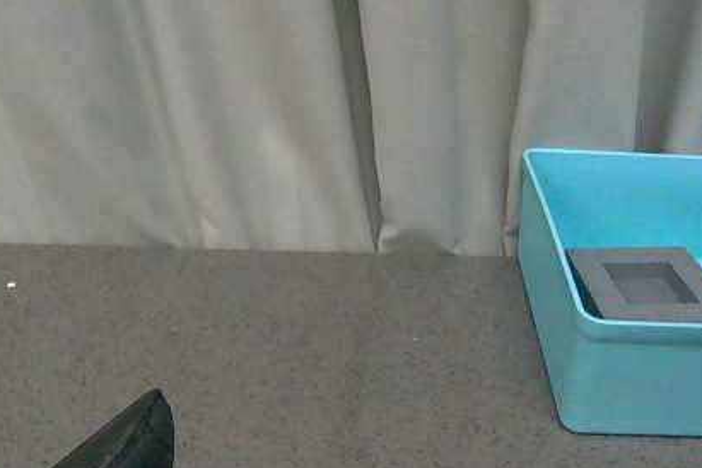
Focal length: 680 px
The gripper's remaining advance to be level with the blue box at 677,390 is 252 millimetres.
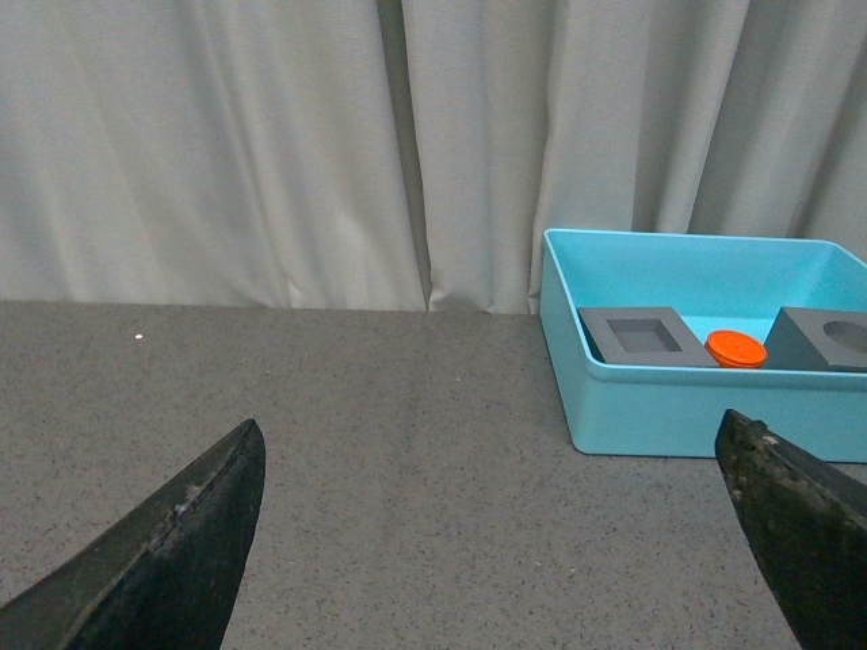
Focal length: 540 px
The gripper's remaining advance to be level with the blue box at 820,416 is 249 millimetres.
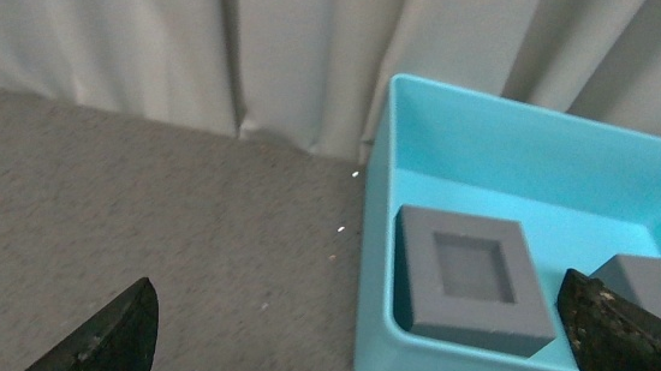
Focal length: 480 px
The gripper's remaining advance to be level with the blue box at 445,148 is 338 millimetres.
